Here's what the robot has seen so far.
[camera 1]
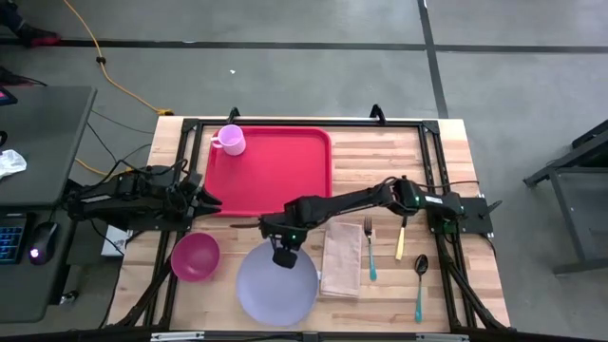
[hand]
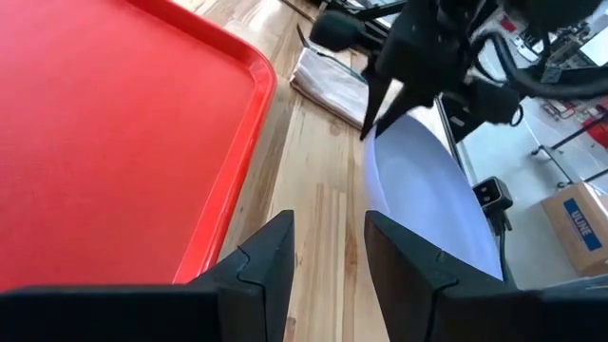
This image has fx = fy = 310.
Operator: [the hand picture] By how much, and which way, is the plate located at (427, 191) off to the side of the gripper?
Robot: right 0.150m
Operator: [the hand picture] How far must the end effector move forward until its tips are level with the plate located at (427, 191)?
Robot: 0.278m
